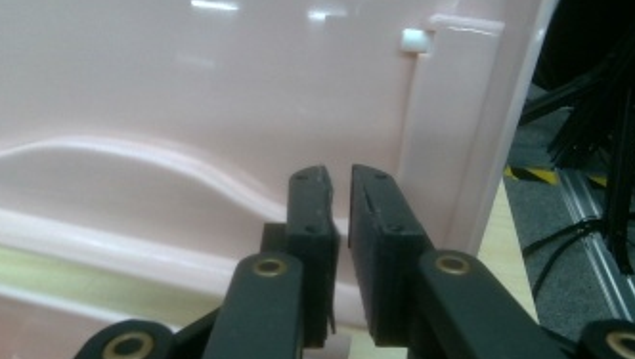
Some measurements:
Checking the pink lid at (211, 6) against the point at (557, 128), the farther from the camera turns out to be the point at (557, 128).
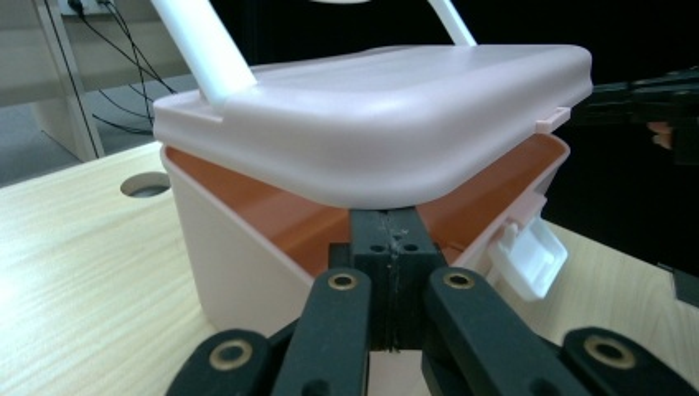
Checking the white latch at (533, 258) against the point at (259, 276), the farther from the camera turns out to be the white latch at (533, 258).
